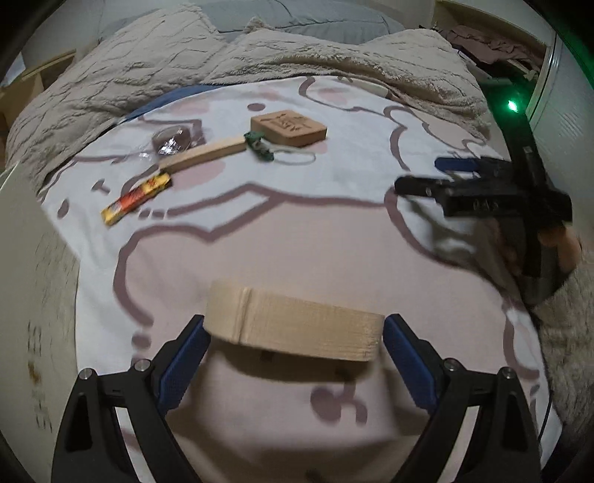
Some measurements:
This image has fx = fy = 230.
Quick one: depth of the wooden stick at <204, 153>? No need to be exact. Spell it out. twenty-one centimetres
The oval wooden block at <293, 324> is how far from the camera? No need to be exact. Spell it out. nine centimetres
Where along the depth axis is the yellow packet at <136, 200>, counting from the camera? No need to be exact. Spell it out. seventeen centimetres
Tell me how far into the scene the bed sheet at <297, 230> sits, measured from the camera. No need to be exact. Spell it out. seventeen centimetres
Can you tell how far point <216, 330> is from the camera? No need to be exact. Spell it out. nine centimetres
